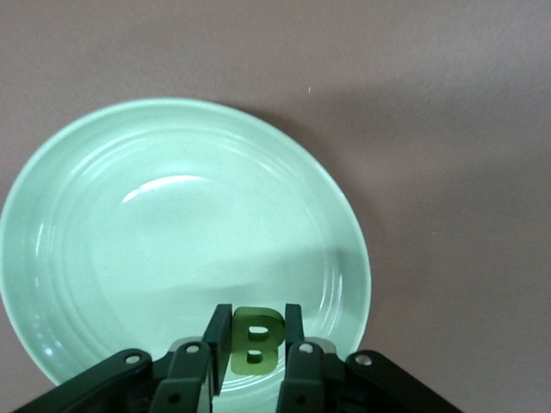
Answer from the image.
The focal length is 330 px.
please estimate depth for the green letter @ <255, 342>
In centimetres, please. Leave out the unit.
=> 14.8
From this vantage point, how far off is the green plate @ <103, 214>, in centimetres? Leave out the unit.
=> 19.1
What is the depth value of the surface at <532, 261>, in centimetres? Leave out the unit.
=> 19.5
